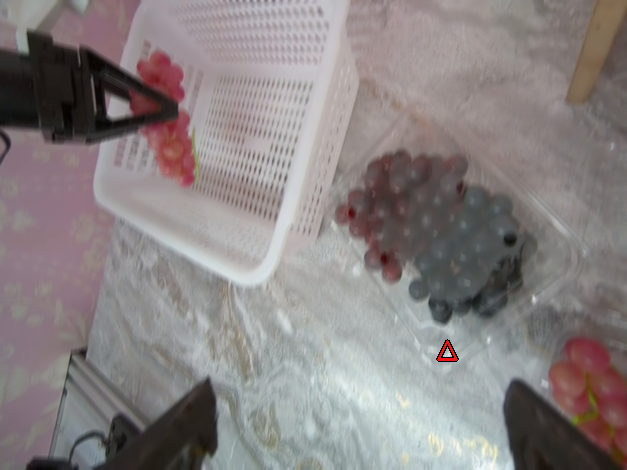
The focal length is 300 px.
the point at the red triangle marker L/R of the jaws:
right
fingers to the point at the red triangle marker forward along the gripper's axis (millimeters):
135
